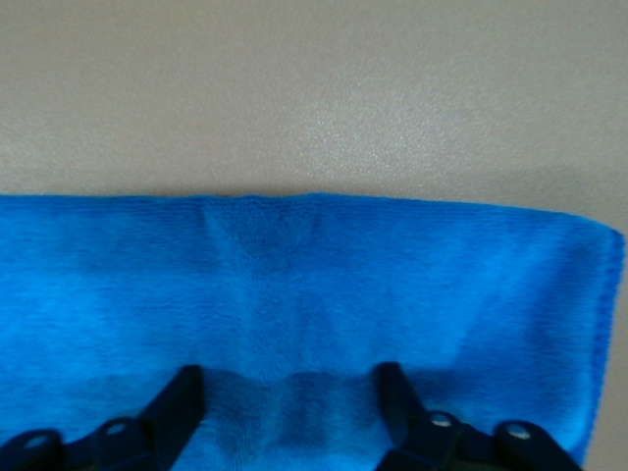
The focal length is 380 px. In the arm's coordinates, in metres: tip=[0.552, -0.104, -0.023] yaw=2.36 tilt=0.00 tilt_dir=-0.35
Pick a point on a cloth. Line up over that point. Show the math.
Cloth: at (294, 276)
Spot straight below the gripper: (291, 375)
Gap right in the picture: about 0.004 m
Gap up in the picture: about 0.049 m
Picture right, in the arm's axes = (cos(yaw), sin(yaw)) = (cos(2.36), sin(2.36)) = (-0.710, 0.704)
Picture up, in the arm's axes = (-sin(yaw), cos(yaw)) = (-0.704, -0.710)
Move = gap right * picture right + gap up * picture up = 0.004 * (-0.710, 0.704) + 0.049 * (-0.704, -0.710) = (-0.037, -0.032) m
New position = tip + move = (0.552, -0.104) + (-0.037, -0.032) = (0.515, -0.136) m
Length of the move = sqrt((-0.037)^2 + (-0.032)^2) = 0.049 m
Lined up before moving (within 0.02 m)? 0.049 >= 0.02, so no
